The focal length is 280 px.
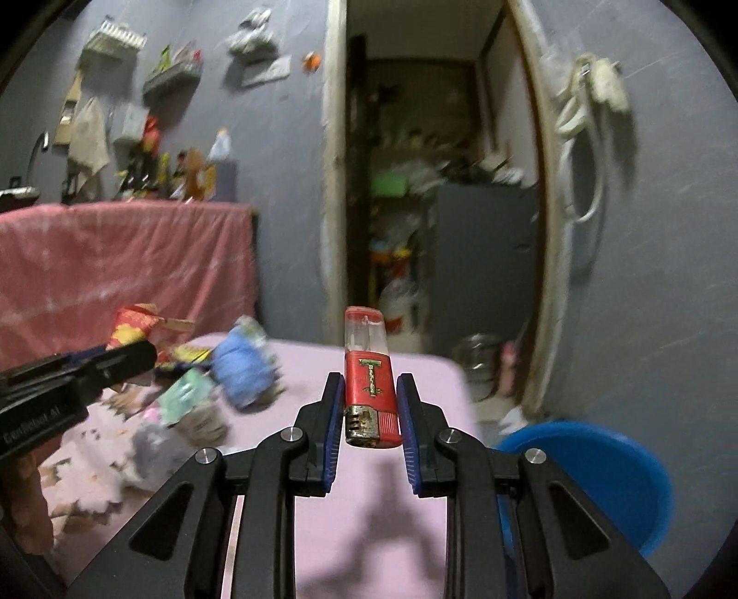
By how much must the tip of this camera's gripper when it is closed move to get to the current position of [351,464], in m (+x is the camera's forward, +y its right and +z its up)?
(0.071, -0.013, -0.088)

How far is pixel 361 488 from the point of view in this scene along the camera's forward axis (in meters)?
0.176

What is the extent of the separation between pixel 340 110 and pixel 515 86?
1146 mm

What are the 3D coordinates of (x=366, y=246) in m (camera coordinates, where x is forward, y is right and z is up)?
(1.622, 0.002, 0.353)

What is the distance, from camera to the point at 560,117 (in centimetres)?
51.8

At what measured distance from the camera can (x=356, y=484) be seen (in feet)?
0.587

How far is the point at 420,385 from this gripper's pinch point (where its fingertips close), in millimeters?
210

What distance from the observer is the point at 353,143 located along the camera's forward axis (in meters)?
1.455

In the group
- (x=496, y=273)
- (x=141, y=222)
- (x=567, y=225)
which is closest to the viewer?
(x=141, y=222)

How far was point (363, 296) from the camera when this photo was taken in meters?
1.669

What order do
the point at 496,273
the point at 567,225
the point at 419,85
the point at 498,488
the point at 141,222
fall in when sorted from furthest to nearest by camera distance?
1. the point at 419,85
2. the point at 496,273
3. the point at 567,225
4. the point at 141,222
5. the point at 498,488

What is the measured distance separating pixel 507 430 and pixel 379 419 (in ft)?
3.197

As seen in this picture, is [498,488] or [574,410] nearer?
[498,488]

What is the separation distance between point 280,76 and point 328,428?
1.009 meters

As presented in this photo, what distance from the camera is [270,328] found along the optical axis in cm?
89.9

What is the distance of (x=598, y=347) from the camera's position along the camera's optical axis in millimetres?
647

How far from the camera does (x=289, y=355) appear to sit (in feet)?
1.320

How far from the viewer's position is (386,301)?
1755mm

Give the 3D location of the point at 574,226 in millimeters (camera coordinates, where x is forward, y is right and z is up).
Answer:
(684, 653, 253)

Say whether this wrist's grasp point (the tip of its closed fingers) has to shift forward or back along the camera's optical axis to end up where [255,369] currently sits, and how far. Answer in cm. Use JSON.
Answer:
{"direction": "forward", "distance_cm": 13.7}

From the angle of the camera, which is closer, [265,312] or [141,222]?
[141,222]

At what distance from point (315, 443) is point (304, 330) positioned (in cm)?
83.4

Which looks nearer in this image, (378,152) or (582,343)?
(582,343)

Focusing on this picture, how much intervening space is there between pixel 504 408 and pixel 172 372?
1.080m

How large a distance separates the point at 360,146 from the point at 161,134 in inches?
42.97

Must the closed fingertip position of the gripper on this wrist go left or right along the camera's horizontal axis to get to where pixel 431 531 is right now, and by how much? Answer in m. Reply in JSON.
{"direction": "right", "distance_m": 0.041}

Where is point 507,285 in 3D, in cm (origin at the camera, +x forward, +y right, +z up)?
(113.2, 61.9, 9.3)
